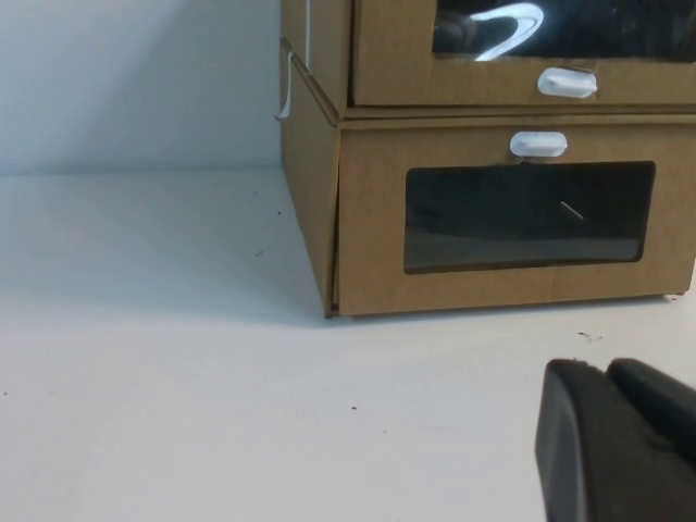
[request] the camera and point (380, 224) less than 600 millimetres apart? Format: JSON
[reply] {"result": true}
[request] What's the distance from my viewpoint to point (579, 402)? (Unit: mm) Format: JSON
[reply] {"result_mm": 96}
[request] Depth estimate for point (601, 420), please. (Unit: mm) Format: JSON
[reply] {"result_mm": 91}
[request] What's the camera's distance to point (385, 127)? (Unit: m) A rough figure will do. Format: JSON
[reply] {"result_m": 0.38}
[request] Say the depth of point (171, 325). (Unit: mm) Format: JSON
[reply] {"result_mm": 403}
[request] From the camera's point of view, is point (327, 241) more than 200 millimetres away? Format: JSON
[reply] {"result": true}
